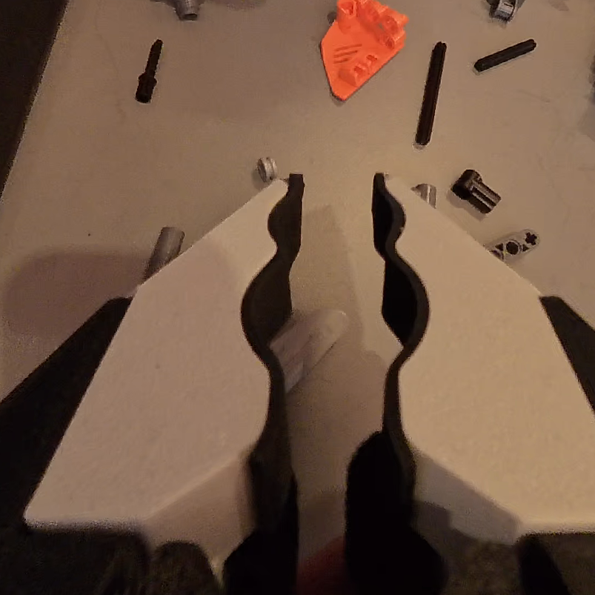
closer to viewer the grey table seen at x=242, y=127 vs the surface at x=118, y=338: The surface at x=118, y=338.
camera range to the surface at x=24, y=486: 7.1 cm.
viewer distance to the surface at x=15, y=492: 7.0 cm.
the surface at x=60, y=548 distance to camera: 6.5 cm.
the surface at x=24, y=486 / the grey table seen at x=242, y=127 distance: 14.9 cm.
